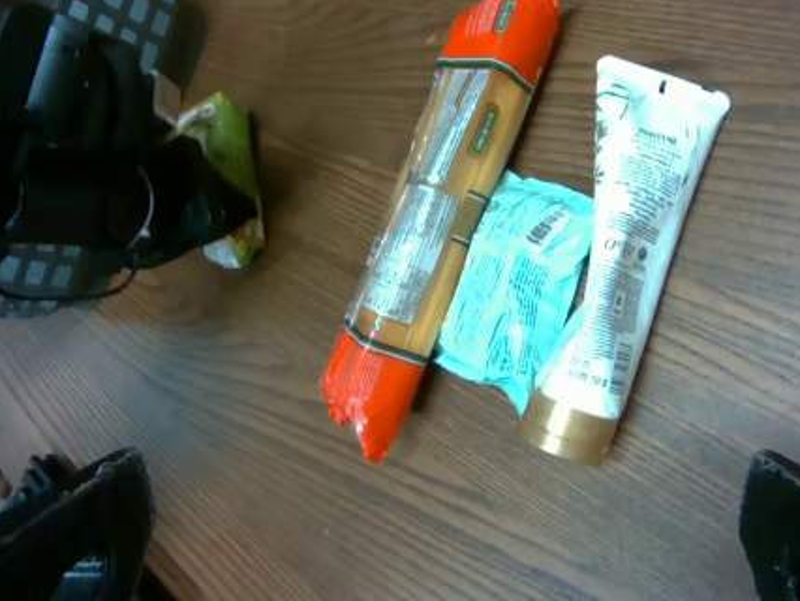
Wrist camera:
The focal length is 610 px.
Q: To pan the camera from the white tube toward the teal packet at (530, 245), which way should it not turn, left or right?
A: right
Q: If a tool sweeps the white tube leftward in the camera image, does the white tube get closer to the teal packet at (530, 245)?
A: yes
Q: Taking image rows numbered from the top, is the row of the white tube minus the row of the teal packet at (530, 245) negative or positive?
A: negative
